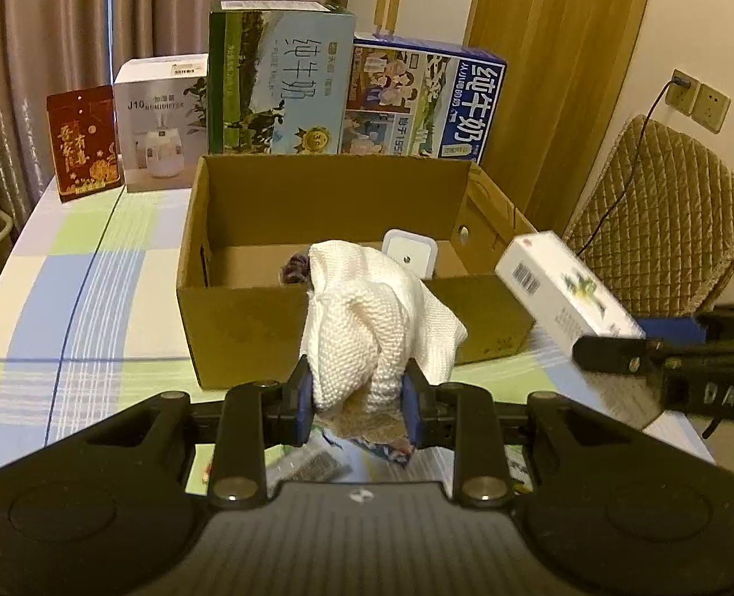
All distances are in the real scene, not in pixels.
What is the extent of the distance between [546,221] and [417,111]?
0.633m

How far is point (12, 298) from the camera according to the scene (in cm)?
38.9

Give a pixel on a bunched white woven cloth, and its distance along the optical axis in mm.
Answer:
(372, 312), 140 mm

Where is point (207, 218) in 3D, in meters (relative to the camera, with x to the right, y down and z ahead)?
(-0.191, -0.093, 0.481)

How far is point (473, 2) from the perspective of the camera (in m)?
0.638

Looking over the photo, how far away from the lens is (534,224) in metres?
1.114

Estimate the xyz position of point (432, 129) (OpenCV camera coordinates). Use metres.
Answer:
(0.116, -0.293, 0.698)

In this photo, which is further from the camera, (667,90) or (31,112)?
(31,112)

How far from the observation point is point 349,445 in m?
0.363

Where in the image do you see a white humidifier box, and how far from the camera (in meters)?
(164, 124), 0.520 meters

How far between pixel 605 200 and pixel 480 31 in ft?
1.727

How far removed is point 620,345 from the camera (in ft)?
0.567

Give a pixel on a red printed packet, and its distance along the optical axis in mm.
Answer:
[85, 144], 497 mm

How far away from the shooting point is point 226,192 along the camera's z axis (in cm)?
46.3

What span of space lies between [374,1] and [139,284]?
1033 mm

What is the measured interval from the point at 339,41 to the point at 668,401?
57.8 cm

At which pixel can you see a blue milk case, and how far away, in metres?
(424, 101), 0.658 metres

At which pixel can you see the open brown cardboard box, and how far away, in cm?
(258, 323), 32.3 cm

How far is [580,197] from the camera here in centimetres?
109.0

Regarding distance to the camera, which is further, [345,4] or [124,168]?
[345,4]

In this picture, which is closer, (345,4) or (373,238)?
(373,238)

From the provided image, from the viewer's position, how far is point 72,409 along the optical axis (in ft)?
1.064
